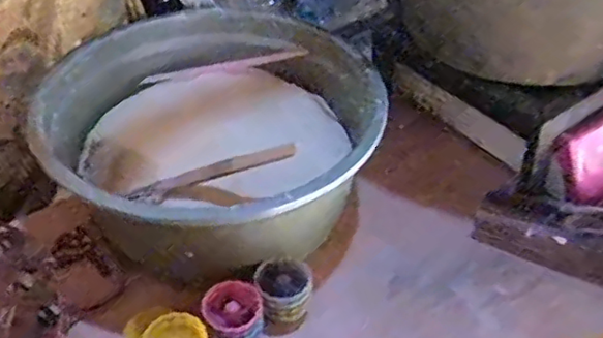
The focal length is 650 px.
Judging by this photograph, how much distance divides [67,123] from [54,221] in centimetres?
15.6

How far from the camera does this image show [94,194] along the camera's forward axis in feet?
2.217

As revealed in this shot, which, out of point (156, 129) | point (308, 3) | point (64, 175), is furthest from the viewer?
point (308, 3)

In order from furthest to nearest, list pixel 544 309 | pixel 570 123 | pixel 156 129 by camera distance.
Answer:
pixel 156 129 > pixel 570 123 > pixel 544 309

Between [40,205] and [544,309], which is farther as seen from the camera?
[40,205]

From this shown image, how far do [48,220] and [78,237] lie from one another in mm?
122

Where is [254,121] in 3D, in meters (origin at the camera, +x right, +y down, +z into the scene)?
(-0.068, -0.069, 0.938)

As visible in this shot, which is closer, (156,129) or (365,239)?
(365,239)

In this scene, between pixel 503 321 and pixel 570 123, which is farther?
pixel 570 123

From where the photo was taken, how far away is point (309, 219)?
83.4cm

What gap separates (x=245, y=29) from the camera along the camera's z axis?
94.5cm

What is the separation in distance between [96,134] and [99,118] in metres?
0.027

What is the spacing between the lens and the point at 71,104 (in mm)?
847

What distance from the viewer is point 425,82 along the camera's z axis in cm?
94.7

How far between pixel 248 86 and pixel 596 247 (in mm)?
500

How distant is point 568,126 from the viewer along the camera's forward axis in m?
0.840

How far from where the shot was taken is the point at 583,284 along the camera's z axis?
0.783 meters

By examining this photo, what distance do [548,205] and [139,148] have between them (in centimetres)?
55.2

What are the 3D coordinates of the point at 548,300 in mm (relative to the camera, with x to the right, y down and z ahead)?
(284, 151, 769)

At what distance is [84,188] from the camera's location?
677 mm

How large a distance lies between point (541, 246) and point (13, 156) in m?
0.693

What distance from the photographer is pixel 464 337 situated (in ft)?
2.399

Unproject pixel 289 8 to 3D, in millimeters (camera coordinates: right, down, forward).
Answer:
(-23, -299, 1206)
